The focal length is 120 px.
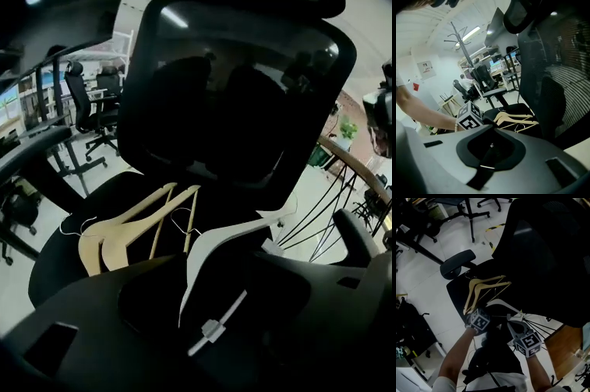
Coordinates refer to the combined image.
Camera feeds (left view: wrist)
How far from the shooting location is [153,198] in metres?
0.307

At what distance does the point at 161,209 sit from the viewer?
0.281 metres

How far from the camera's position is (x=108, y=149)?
1.344 metres

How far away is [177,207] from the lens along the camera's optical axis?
30.1cm

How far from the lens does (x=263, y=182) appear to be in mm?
271

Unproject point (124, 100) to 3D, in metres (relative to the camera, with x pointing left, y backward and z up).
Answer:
(0.177, -0.218, 0.221)

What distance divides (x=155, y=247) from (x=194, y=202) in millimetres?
149

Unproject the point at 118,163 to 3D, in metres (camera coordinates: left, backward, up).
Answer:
(0.858, -1.181, 0.339)

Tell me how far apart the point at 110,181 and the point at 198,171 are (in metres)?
0.250

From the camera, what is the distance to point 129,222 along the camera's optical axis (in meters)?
0.232

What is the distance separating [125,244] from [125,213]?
0.082 metres

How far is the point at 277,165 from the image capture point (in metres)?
0.236

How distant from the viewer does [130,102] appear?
8.69 inches
